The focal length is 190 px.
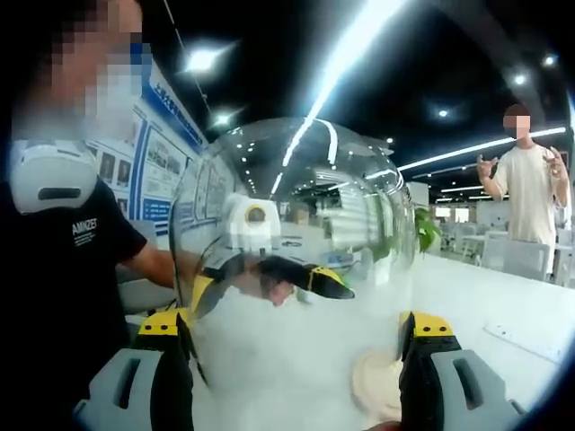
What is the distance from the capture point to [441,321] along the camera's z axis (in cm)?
6.7

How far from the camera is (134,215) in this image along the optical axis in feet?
4.32

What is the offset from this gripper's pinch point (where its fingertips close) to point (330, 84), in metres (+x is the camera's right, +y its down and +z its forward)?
(0.447, -1.892, 1.914)

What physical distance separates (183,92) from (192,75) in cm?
27.2

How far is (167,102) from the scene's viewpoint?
1.59 meters

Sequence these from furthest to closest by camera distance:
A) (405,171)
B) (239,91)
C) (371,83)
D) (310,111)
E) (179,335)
1. (405,171)
2. (310,111)
3. (239,91)
4. (371,83)
5. (179,335)

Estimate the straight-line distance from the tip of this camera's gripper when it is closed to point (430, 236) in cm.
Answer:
56.4

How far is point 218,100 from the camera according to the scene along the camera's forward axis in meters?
2.45

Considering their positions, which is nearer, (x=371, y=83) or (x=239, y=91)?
(x=371, y=83)

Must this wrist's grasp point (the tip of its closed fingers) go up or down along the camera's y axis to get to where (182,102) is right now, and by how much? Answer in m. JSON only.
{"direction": "up", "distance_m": 1.770}

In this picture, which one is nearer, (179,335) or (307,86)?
(179,335)

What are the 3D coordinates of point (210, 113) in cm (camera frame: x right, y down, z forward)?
(-156.4, -197.4, 281.2)

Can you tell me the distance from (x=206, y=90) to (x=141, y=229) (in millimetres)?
2334

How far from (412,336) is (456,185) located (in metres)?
6.22

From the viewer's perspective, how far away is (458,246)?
3373mm

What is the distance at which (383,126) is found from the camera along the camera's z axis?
114.64 inches

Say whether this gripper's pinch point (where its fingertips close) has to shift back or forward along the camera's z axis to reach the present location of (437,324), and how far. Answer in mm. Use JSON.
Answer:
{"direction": "back", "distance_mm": 63}

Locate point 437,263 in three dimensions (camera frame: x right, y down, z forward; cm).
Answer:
(79.7, 23.9, 82.8)

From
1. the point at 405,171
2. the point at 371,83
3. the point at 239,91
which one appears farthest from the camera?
the point at 405,171

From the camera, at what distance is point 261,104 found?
263.8 cm

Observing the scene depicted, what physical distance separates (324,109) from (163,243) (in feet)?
10.30

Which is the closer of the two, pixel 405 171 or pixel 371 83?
pixel 371 83

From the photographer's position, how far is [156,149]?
5.329 ft

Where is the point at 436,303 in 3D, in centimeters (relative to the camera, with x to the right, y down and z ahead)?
(39.4, 23.3, 38.7)

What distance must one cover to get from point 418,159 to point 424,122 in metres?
1.47

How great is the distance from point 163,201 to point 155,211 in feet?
0.79

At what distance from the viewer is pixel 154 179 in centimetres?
165.7
